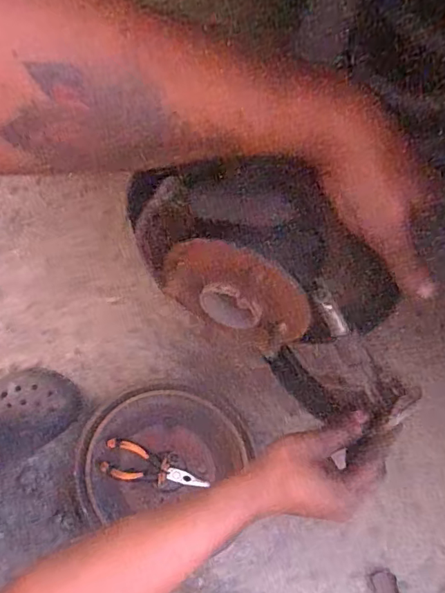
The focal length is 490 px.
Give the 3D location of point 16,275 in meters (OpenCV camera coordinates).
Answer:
(-0.326, -0.029, 0.753)

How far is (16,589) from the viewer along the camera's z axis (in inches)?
11.80

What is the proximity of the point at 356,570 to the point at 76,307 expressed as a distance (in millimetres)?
558

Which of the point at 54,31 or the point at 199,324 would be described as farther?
the point at 199,324

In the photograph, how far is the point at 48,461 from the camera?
629 millimetres

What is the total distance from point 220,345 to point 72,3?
56.6 cm

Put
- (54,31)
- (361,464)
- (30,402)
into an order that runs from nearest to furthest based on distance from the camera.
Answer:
1. (54,31)
2. (361,464)
3. (30,402)

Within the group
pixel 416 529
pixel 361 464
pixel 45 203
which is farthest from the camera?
pixel 45 203

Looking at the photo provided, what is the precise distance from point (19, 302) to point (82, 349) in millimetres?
128

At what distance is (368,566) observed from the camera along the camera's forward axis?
0.641 meters

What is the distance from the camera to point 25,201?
80.3 centimetres

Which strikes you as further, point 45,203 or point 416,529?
point 45,203

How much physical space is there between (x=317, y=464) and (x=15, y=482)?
44.8 centimetres

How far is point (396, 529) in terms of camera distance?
674 mm

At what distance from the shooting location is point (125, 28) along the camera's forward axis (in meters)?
0.236

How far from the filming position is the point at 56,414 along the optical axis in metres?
0.624

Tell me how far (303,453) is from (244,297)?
0.451 ft

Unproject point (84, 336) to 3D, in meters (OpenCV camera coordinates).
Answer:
(-0.211, 0.064, 0.718)

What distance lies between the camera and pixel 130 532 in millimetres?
343

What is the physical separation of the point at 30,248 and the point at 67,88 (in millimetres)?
607

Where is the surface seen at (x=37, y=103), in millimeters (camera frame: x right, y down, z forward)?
(-79, -78, 216)

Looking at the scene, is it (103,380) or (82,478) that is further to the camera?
(103,380)

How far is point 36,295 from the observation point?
29.15 inches
